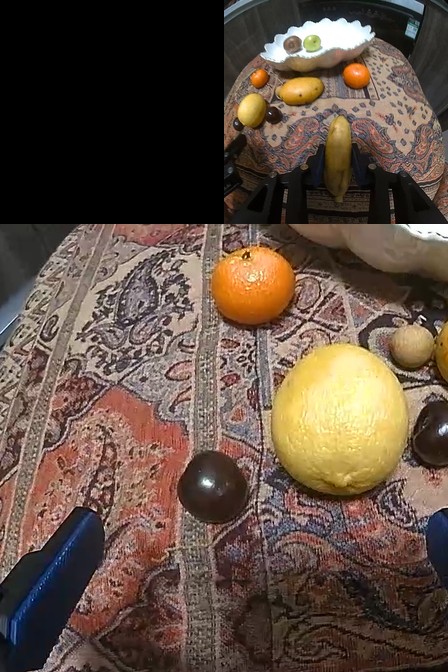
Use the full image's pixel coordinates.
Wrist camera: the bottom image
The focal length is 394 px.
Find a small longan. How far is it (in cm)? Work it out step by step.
Pixel: (412, 346)
Opposite edges: (407, 323), (416, 370)
Apparent size = √((416 − 407)² + (370 − 323)²) = 48 px
True size ≈ 2.4 cm
Distance from the camera = focal length × true size / apparent size = 394 × 2.4 / 48 = 19.7 cm
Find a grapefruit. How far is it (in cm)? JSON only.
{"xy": [337, 419], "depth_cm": 13.3}
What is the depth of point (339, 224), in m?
0.19
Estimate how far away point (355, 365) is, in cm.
14.3
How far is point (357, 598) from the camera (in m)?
0.14
